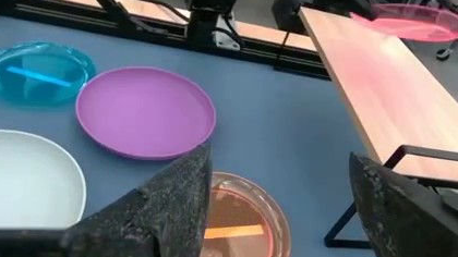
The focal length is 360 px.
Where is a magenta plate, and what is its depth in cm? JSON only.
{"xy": [146, 111], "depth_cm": 52.0}
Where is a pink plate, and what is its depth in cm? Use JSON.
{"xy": [408, 22], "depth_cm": 44.3}
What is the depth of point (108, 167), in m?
0.430
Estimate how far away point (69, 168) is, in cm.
38.9
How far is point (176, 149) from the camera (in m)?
0.474
